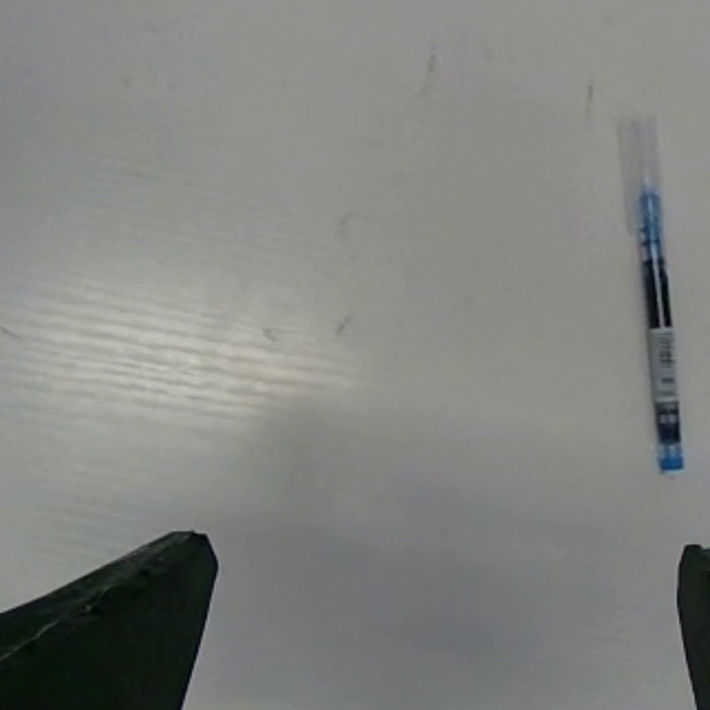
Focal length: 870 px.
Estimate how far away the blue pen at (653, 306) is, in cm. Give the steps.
Real size: about 14.4 cm
Edges: (636, 117), (668, 473)
Size in pixels = sqrt((668 - 636)^2 + (473 - 117)^2) = 357 px
Depth = focal length * real size / size in pixels = 870 * 14.4 / 357 = 35.1 cm
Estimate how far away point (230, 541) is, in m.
0.322
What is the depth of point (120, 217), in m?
0.309
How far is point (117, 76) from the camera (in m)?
0.307
